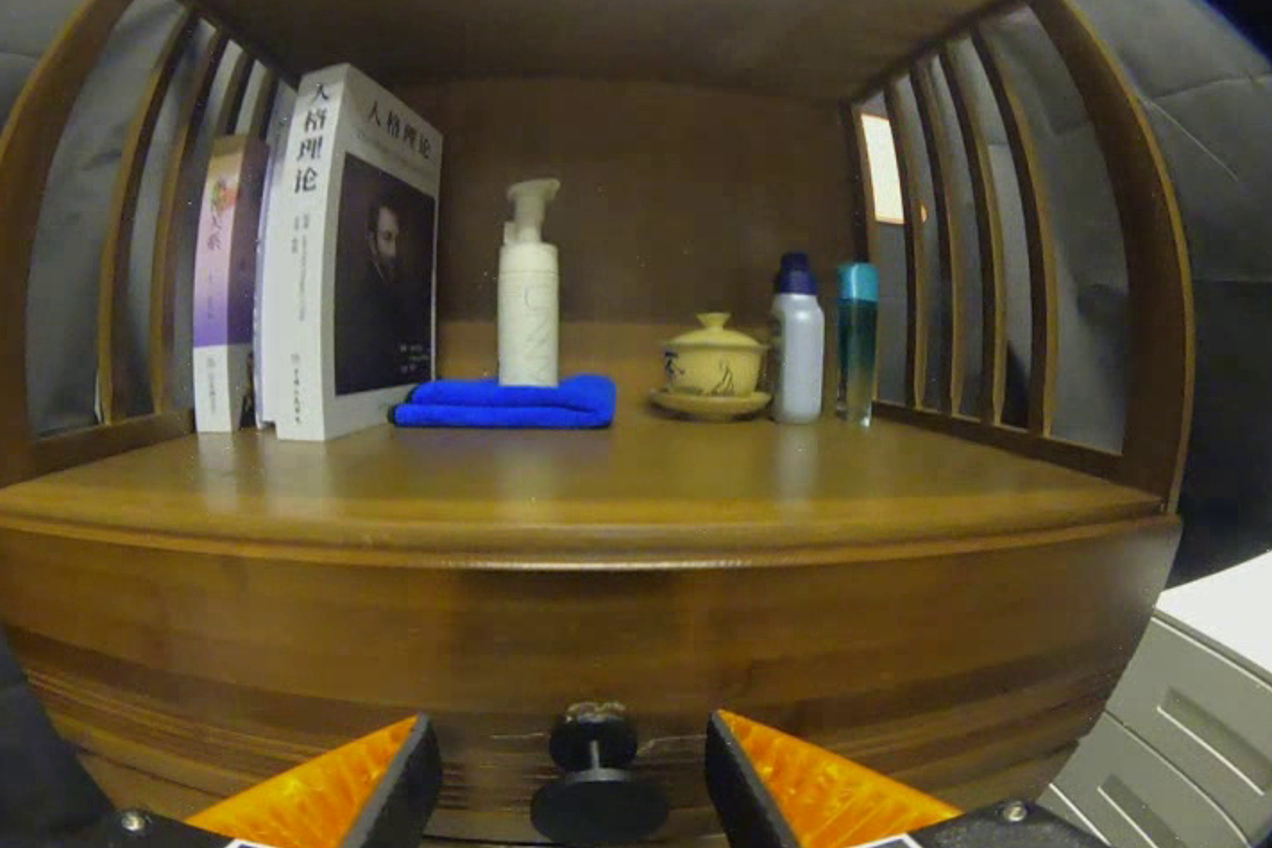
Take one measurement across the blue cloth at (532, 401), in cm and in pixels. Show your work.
Actual span ≈ 13.1 cm
Edge pixels: (408, 401), (614, 401)
Span in pixels = 614 − 408 = 206 px
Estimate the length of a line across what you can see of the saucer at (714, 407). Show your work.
Actual span ≈ 7.8 cm
Edge pixels: (655, 402), (766, 404)
Span in pixels = √((766 − 655)² + (404 − 402)²) = 111 px
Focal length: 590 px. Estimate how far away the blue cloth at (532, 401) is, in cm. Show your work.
Distance = focal length × actual span / span in pixels = 590 × 13.1 / 206 = 37.5 cm
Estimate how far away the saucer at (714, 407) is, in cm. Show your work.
Distance = focal length × actual span / span in pixels = 590 × 7.8 / 111 = 41.5 cm
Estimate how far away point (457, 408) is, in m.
0.355
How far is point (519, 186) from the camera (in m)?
0.366
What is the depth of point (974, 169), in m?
0.268
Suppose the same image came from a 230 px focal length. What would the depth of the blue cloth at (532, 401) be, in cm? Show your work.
Distance = focal length × actual span / span in pixels = 230 × 13.1 / 206 = 14.6 cm
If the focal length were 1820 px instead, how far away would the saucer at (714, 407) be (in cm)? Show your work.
Distance = focal length × actual span / span in pixels = 1820 × 7.8 / 111 = 127.9 cm
